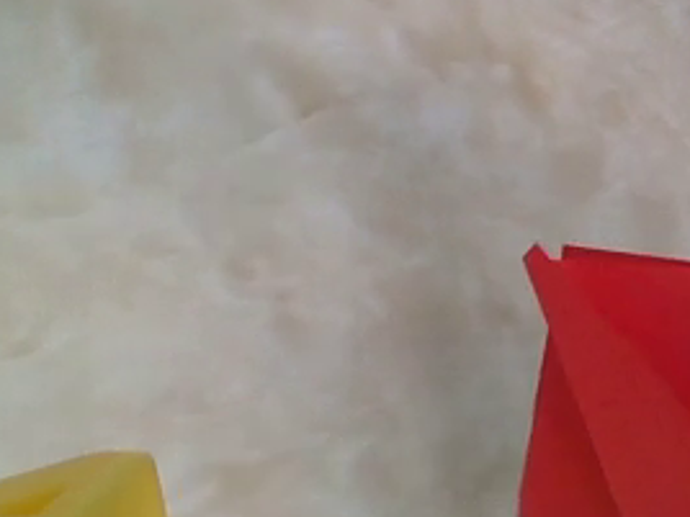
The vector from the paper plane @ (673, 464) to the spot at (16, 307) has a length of 20 cm.
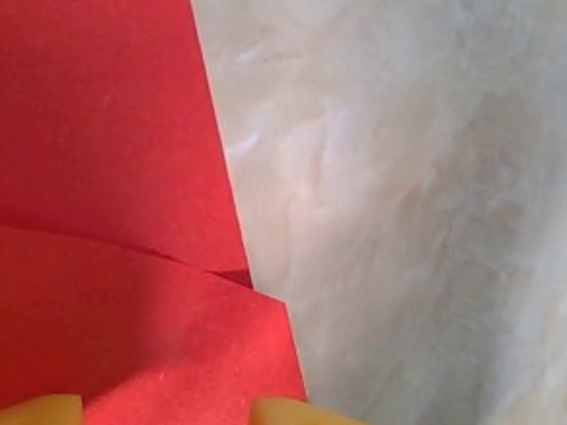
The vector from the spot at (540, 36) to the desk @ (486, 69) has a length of 3 cm.
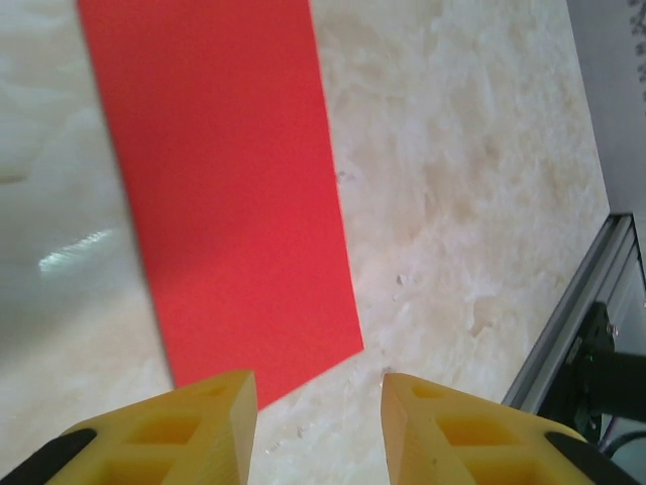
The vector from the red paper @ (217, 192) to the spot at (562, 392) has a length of 38 cm.
